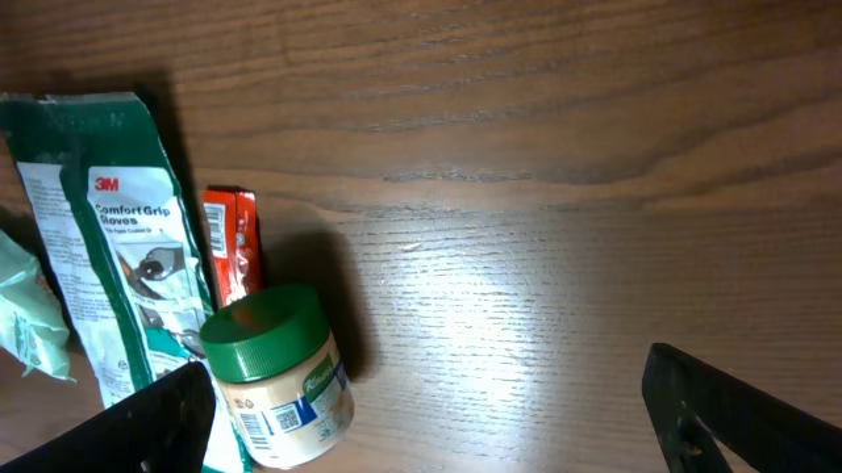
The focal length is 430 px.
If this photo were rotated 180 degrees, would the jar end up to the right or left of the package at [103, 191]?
Left
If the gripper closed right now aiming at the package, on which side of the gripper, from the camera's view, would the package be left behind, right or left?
Left
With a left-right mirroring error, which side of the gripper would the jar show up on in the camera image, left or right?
Right
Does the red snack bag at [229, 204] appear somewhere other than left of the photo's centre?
No
